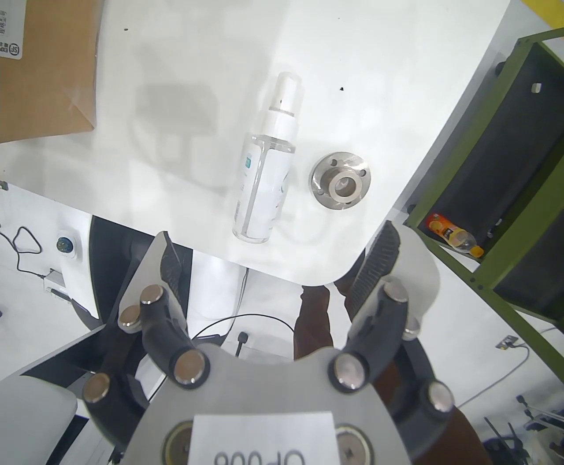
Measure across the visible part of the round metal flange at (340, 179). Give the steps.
Actual span ≈ 5.8 cm
Edge pixels: (315, 197), (366, 163)
Span in pixels = sqrt((366 - 315)^2 + (197 - 163)^2) = 61 px
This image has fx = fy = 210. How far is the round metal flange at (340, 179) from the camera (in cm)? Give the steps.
Depth = focal length * actual span / span in pixels = 210 * 5.8 / 61 = 20.0 cm
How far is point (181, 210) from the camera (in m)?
0.237
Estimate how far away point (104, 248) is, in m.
0.635
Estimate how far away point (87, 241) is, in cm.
58.7
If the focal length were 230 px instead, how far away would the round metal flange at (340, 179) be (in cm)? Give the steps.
Depth = focal length * actual span / span in pixels = 230 * 5.8 / 61 = 21.9 cm
